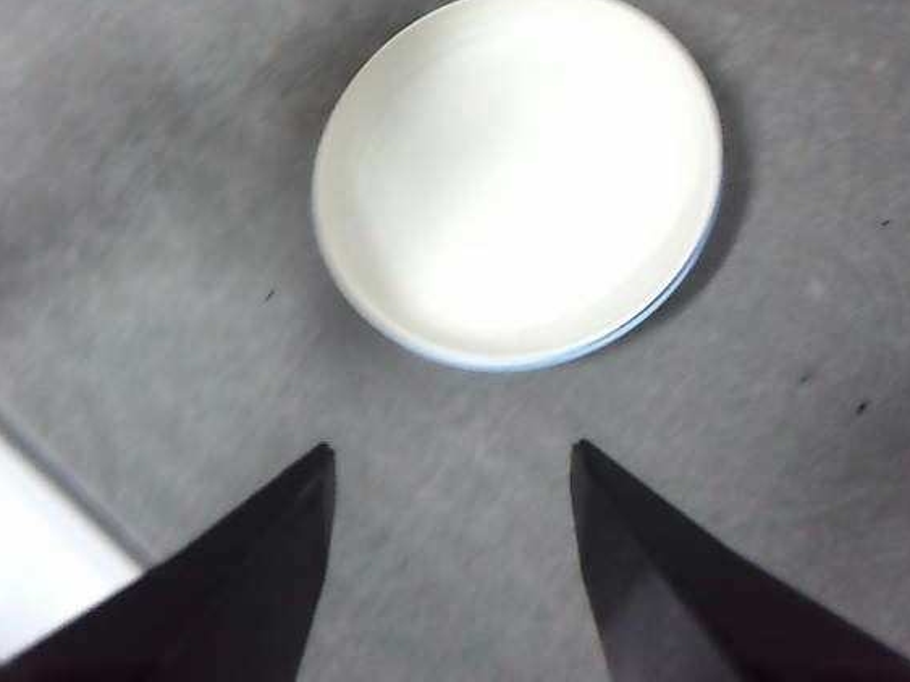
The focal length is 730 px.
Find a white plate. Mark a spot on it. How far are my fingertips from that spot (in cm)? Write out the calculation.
Where the fingertips would meet: at (455, 466), depth ≈ 12.3 cm
White plate: at (518, 168), depth ≈ 38.7 cm
Ahead = object depth − fingertip depth = 38.7 − 12.3 = 26.4 cm
Right of the fingertips ≈ 3.6 cm
Down from the fingertips ≈ -9.5 cm
Total distance = √(ahead² + right² + down²) = √(26.4² + 3.6² + (-9.5)²) = 28.3 cm
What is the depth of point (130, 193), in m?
0.469
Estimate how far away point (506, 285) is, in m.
0.367
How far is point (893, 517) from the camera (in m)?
0.294
